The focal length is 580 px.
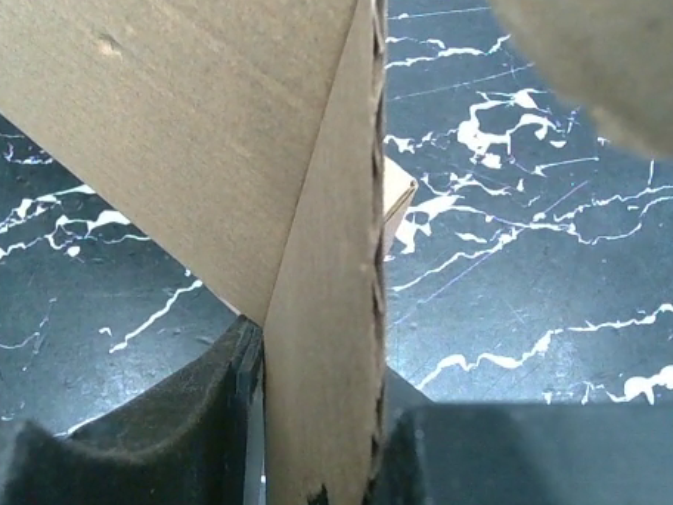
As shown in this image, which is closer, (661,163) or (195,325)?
(195,325)

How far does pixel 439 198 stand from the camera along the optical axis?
0.786 ft

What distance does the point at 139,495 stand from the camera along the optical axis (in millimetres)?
48

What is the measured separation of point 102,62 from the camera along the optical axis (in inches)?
4.08

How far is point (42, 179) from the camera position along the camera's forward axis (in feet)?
0.762

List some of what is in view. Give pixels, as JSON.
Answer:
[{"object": "paper box", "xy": [328, 343]}]

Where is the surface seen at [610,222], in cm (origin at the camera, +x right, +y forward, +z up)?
(11.3, 24.1, 1.2)

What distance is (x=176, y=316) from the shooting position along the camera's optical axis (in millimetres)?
220

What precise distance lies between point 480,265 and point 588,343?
51 mm

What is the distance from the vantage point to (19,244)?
0.224m

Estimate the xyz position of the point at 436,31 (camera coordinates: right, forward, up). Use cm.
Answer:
(4.5, 26.2, 9.9)

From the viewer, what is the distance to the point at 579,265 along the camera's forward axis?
0.770 feet

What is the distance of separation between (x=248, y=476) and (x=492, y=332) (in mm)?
143

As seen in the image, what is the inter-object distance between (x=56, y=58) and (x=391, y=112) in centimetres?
16.1

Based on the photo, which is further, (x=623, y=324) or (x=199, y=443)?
(x=623, y=324)

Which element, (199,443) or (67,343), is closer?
(199,443)

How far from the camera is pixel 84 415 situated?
20.8cm

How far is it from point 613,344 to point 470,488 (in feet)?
0.721
